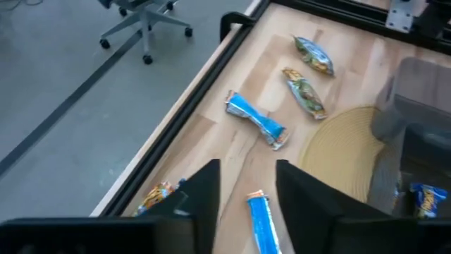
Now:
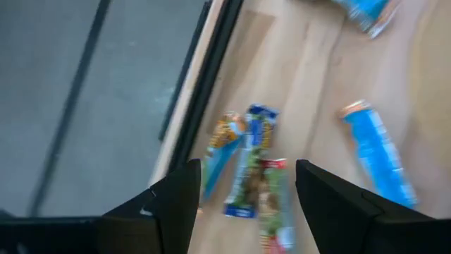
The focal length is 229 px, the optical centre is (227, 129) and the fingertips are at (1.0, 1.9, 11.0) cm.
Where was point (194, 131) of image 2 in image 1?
[133, 190]
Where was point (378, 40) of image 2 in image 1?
[278, 152]
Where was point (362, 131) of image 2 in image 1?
[257, 213]
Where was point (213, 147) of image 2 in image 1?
[142, 206]
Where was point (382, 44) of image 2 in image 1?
[280, 155]
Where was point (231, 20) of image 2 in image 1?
[184, 117]
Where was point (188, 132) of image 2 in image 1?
[127, 190]
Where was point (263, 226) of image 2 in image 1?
out of view
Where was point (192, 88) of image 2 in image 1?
[141, 158]
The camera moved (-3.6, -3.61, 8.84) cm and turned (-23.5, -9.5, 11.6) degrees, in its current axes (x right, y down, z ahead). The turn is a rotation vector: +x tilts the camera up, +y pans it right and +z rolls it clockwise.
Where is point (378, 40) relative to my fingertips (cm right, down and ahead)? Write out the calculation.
In image 1: (278, 152)
Lens distortion: small
Corrected for the turn = (278, 152) rotated by (23.5, 9.5, -11.6) degrees = (318, 38)
Parallax in x = 318 - 378 = -60 px
Pixels from centre = 318 - 227 = 91 px
Depth = (focal length * move right - pixels from centre * move ahead) / parallax = (229 * (-3.6) - 91 * 8.84) / (-60) = (-824.4 - 804.44) / (-60) = -1628.84 / (-60) = 27.1 cm
Right of the camera: about 18.1 cm
Down from the camera: about -10.7 cm
Offset = (right, down, depth) - fingertips = (18.1, -10.7, 27.1) - (1.0, 1.9, 11.0) = (17.1, -12.6, 16.1) cm
Between the fingers? no
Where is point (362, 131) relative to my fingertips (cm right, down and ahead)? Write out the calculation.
In image 1: (257, 213)
Lens distortion: small
Corrected for the turn = (257, 213) rotated by (23.5, 9.5, -11.6) degrees = (301, 106)
Parallax in x = 301 - 362 = -61 px
Pixels from centre = 301 - 227 = 74 px
Depth = (focal length * move right - pixels from centre * move ahead) / parallax = (229 * (-3.6) - 74 * 8.84) / (-61) = (-824.4 - 654.16) / (-61) = -1478.56 / (-61) = 24.2 cm
Right of the camera: about 14.4 cm
Down from the camera: about 0.3 cm
Offset = (right, down, depth) - fingertips = (14.4, 0.3, 24.2) - (1.0, 1.9, 11.0) = (13.4, -1.6, 13.2) cm
Between the fingers? no
